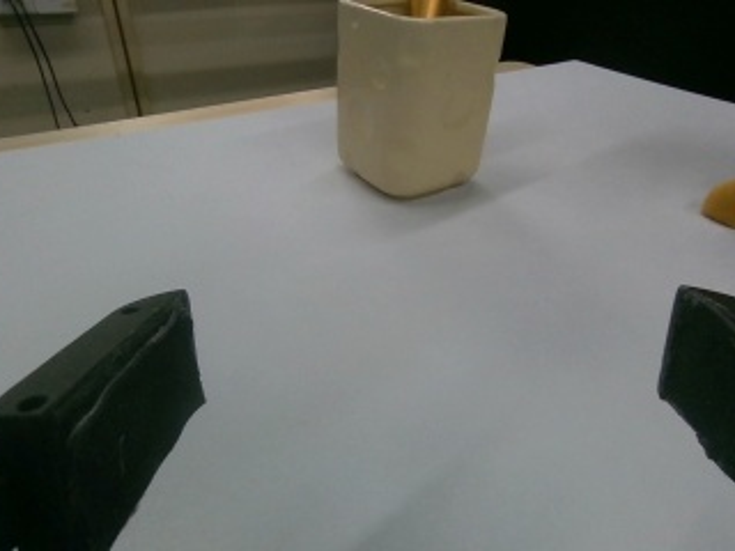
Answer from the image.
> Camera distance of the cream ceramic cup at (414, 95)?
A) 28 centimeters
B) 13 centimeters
A) 28 centimeters
